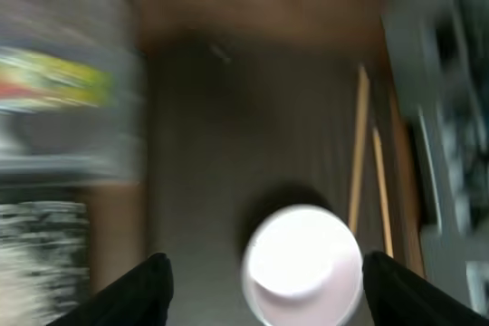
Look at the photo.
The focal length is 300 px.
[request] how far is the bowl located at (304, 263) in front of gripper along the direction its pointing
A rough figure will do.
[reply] About 7 in.
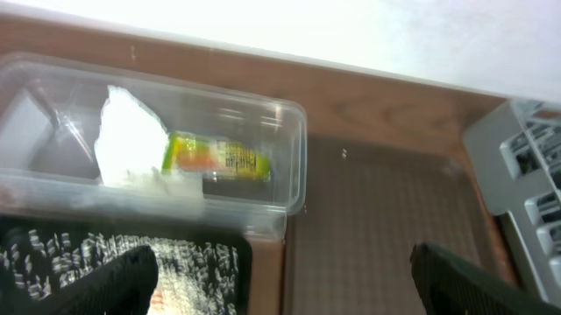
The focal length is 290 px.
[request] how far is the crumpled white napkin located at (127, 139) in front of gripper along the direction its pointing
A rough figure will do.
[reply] About 10 in.
